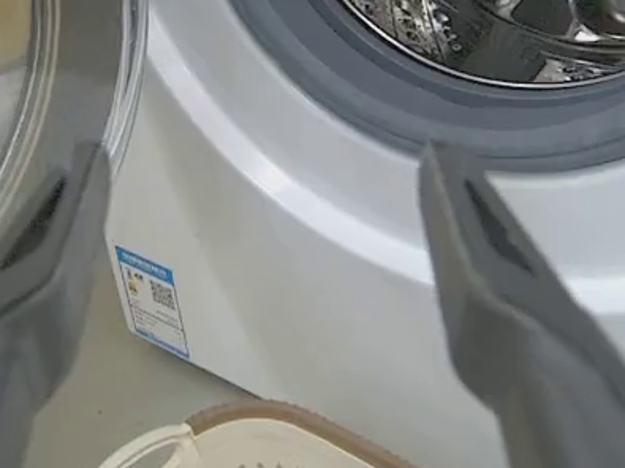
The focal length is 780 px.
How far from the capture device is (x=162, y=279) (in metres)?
0.679

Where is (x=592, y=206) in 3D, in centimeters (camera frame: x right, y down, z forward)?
(15.1, -1.6, 43.6)

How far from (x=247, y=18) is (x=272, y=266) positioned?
0.621 feet

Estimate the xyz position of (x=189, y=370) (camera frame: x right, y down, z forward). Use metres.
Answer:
(-0.119, 0.130, 0.768)

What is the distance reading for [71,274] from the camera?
0.288 ft

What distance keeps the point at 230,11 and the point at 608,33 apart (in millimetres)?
428

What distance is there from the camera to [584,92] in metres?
0.417

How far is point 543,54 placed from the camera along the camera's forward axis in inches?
29.96

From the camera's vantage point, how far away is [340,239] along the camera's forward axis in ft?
1.747

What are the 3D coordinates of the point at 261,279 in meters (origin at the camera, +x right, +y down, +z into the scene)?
(-0.039, 0.033, 0.600)

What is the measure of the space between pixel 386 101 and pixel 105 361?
44.5 cm

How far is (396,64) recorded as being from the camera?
1.655ft

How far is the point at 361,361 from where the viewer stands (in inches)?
23.24

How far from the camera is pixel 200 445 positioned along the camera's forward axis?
53.1cm

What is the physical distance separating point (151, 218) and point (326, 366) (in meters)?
0.183

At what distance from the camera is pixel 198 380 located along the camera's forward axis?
75.7 cm
